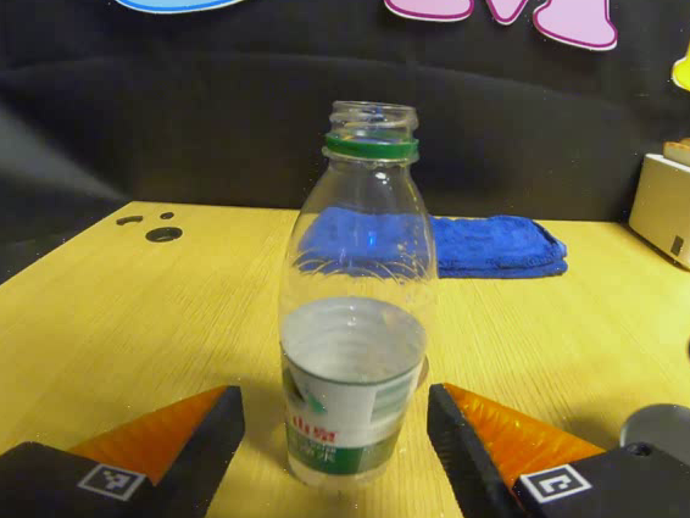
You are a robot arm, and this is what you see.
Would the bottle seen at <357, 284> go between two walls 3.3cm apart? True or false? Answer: false
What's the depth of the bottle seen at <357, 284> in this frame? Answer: roughly 13.0cm
